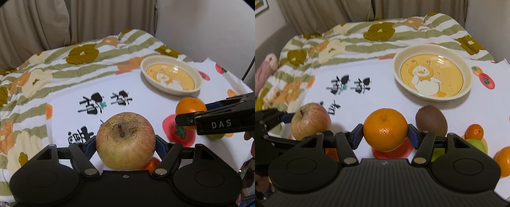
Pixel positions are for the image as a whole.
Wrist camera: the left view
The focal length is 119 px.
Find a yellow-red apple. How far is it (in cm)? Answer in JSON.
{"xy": [125, 141], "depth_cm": 11.0}
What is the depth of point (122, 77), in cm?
34.5
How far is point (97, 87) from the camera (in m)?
0.315
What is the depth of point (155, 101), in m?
0.285
